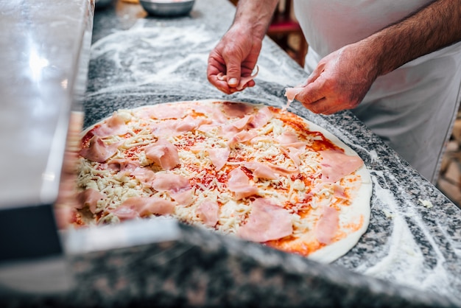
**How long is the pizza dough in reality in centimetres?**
48.1 centimetres

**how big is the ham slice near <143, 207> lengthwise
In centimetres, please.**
9.8 centimetres

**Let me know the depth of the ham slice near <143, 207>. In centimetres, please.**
95.6 centimetres

